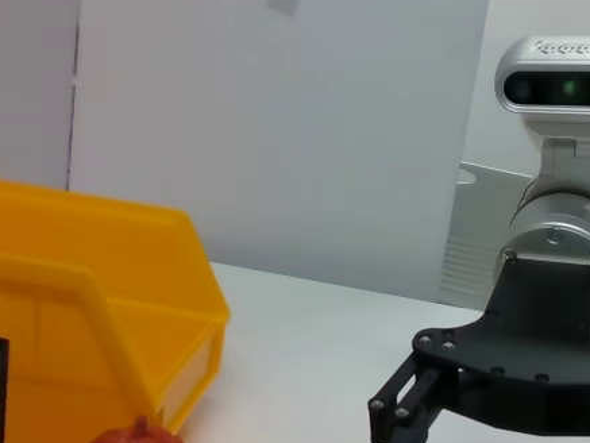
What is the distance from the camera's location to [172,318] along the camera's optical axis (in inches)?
19.83

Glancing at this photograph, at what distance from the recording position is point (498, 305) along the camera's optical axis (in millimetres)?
364

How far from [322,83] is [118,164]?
22.8cm

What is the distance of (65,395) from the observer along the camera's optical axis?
0.391 meters

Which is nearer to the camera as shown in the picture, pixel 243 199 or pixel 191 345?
pixel 191 345

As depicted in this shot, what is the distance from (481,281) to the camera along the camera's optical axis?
1735 millimetres

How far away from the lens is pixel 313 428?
51.0 centimetres

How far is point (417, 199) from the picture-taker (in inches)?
33.56

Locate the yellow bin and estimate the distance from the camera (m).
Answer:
[62, 318], 0.379 m

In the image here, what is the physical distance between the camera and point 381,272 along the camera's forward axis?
87.4cm

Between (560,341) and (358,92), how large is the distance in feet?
1.717

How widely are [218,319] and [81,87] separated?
1.430 feet

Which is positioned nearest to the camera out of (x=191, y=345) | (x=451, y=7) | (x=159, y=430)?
(x=159, y=430)

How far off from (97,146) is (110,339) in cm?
51.9

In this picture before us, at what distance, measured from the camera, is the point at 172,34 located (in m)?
0.832

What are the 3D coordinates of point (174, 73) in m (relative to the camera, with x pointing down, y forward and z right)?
(-0.150, 0.841, -0.121)

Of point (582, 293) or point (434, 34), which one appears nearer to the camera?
point (582, 293)

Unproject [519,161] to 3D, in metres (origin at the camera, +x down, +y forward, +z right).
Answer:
(-0.203, 2.739, 0.754)
